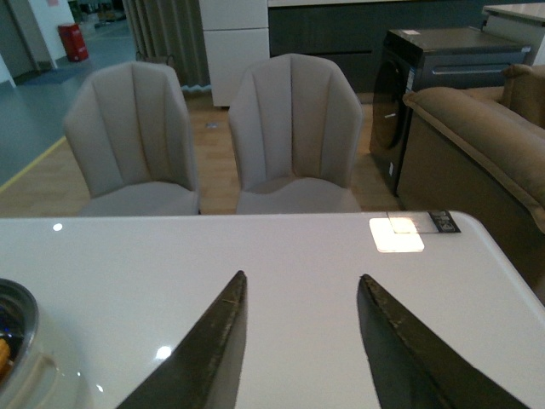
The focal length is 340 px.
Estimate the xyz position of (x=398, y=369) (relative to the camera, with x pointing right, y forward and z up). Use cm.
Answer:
(2.8, 7.4, -3.5)

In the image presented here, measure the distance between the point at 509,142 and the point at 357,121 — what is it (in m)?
0.49

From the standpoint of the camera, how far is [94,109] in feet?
3.93

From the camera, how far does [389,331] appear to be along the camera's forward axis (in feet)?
0.25

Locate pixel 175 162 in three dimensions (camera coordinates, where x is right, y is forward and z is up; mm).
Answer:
(-376, 1315, 179)

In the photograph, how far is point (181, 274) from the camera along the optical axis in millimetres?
633

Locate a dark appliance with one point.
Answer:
[443,69]

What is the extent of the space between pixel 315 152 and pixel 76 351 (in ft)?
3.41

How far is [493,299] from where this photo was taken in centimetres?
57.1

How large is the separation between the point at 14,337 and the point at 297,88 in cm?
106.3

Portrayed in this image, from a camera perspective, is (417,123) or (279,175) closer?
(279,175)

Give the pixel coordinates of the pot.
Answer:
[18, 341]

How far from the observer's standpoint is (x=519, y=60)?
166.3cm

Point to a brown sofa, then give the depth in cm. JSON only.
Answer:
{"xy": [478, 144], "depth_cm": 121.4}

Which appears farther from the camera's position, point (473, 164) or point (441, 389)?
point (473, 164)

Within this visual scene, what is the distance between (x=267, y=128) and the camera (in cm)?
126.5

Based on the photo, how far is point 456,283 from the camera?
1.974ft

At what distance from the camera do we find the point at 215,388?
2.55 inches

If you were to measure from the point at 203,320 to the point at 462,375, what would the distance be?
0.05 meters

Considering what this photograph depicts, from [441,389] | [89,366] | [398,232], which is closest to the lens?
[441,389]
